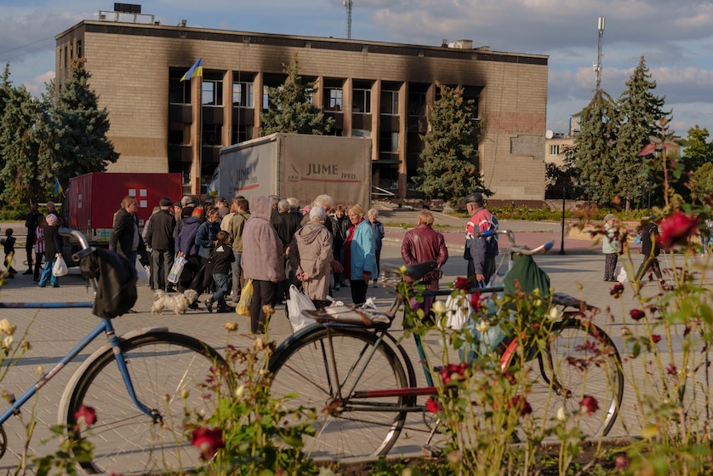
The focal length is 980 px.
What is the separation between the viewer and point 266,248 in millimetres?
11120

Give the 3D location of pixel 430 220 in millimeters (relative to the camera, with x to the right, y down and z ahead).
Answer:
(983, -225, 12881)

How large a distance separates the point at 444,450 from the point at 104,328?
185 centimetres

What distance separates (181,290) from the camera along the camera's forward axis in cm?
1607

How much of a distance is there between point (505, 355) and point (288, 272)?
11381mm

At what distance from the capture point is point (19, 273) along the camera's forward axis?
23098 millimetres

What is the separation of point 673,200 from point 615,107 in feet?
239

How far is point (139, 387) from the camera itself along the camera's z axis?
5174mm

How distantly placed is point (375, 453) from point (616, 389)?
1.55m

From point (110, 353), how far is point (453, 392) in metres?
1.82

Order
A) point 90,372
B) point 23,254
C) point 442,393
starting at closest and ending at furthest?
point 442,393 → point 90,372 → point 23,254

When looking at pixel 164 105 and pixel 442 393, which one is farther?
pixel 164 105

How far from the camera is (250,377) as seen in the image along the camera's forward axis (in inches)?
156

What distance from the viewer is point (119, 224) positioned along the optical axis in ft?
52.9

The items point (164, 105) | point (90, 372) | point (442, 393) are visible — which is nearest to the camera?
point (442, 393)

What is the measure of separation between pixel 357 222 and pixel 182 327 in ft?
16.9

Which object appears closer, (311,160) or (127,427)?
(127,427)

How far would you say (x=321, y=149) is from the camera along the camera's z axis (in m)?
21.0

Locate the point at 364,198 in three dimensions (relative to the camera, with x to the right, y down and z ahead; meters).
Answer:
(0.18, -0.87, 21.58)

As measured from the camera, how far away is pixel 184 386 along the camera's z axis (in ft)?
17.9

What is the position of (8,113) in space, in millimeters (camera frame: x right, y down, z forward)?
(-21098, -7541, 59319)

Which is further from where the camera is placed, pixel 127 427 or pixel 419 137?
pixel 419 137

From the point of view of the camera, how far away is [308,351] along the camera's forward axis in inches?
209
